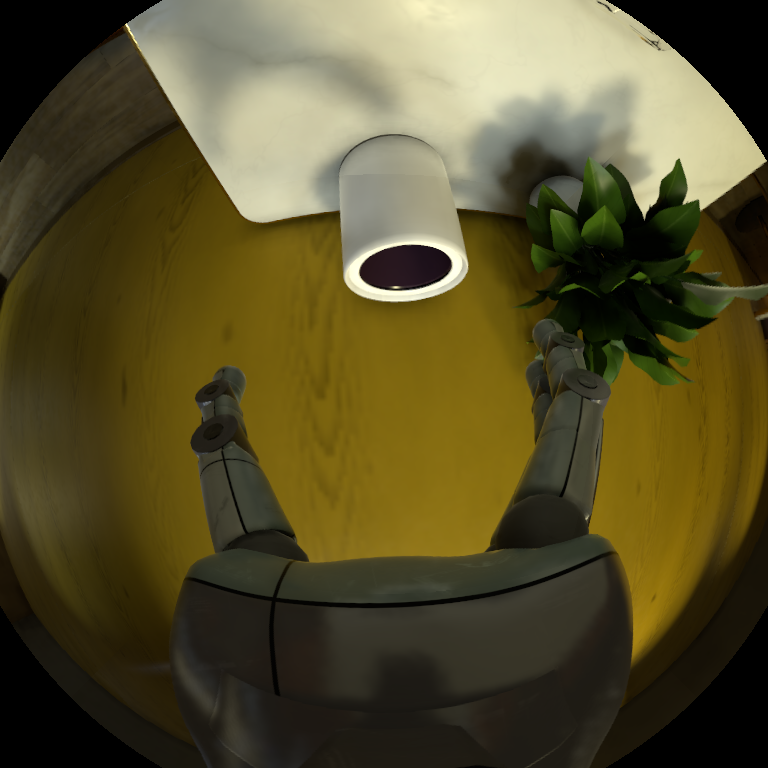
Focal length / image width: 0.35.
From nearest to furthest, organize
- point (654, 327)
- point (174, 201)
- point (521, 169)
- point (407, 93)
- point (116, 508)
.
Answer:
1. point (407, 93)
2. point (654, 327)
3. point (521, 169)
4. point (116, 508)
5. point (174, 201)

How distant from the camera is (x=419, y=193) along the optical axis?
7.52 inches

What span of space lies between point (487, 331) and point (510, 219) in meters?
0.217

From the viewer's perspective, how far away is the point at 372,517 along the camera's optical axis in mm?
294

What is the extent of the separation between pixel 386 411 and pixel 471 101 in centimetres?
36.2

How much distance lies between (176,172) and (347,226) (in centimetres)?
61.5

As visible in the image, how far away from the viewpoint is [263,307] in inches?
12.62

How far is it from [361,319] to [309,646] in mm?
322

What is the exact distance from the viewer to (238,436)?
0.079 m

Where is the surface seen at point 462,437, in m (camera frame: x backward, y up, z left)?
(-0.307, -0.064, -0.094)

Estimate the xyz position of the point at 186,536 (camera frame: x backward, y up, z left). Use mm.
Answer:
(-280, -232, 300)

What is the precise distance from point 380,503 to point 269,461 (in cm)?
14.5

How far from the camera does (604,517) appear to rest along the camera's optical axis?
0.295 meters

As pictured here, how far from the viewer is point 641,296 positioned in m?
0.171

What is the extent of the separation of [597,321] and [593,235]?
0.077 m

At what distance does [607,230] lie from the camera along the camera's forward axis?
13.2 centimetres

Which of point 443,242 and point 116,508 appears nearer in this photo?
point 443,242

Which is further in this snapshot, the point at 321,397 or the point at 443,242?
the point at 321,397

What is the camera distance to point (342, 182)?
0.230 metres

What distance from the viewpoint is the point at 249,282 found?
32.5 cm

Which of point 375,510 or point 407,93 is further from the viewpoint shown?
point 375,510

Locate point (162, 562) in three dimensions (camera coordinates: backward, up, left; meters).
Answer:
(-0.271, -0.306, 0.380)

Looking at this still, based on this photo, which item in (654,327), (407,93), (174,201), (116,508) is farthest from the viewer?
(174,201)
